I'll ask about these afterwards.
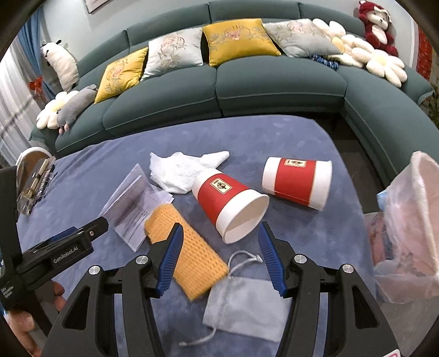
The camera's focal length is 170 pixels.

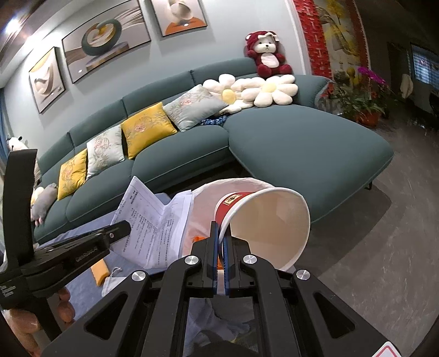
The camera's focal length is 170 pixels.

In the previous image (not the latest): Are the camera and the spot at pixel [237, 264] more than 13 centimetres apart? Yes.
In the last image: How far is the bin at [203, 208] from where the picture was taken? 43.2 centimetres.
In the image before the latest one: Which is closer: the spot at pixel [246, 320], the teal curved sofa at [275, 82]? The spot at pixel [246, 320].
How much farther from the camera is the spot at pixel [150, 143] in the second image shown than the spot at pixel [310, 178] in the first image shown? 102.0 centimetres.
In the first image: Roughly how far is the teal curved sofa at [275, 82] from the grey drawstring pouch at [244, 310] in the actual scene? 82.6 centimetres.
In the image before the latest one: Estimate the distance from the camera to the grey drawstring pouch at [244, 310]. 15.4 centimetres.
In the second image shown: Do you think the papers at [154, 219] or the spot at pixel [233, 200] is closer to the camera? The spot at pixel [233, 200].
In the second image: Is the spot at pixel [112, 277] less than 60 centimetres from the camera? Yes.
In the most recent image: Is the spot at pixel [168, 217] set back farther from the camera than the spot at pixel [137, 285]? Yes.
